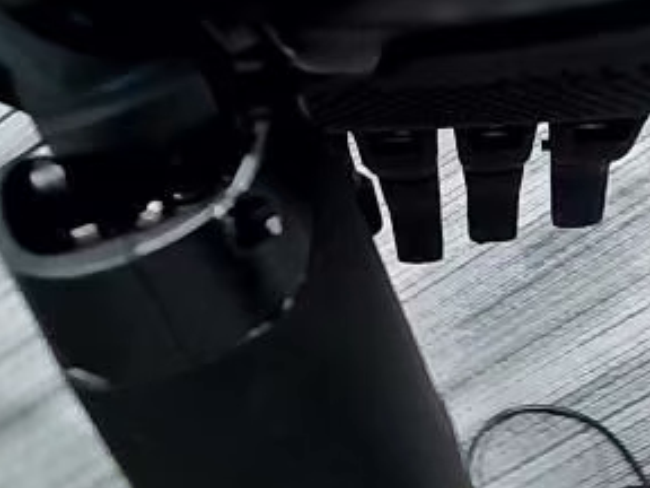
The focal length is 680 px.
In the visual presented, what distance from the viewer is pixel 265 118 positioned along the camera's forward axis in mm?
71

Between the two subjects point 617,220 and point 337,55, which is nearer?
point 337,55

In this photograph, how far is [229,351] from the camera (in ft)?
0.237

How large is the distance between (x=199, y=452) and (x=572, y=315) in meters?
0.515

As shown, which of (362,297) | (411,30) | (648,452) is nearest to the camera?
(411,30)

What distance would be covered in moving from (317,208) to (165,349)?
22 millimetres

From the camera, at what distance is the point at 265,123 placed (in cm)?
7.0

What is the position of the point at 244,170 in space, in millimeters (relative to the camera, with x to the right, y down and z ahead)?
(-8, -7, 69)

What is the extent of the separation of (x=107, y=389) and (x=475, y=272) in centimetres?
53.2

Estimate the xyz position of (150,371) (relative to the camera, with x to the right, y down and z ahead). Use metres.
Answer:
(-0.018, 0.013, 0.073)

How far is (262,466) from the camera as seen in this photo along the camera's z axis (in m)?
0.079

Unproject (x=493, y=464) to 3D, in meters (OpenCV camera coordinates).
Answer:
(0.139, 0.183, 0.542)

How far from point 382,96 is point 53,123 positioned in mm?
31

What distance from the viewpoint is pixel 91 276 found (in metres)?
0.067

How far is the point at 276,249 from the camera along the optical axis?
2.81 inches

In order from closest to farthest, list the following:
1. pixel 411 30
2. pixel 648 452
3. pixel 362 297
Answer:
1. pixel 411 30
2. pixel 362 297
3. pixel 648 452

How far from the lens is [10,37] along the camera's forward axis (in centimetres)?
6.7

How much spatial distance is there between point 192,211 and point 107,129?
0.034ft

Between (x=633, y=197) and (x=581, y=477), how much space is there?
23.3 centimetres

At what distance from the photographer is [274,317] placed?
0.073 metres

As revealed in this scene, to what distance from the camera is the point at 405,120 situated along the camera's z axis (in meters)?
0.077

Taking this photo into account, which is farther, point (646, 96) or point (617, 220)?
point (617, 220)

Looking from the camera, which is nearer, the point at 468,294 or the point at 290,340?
the point at 290,340
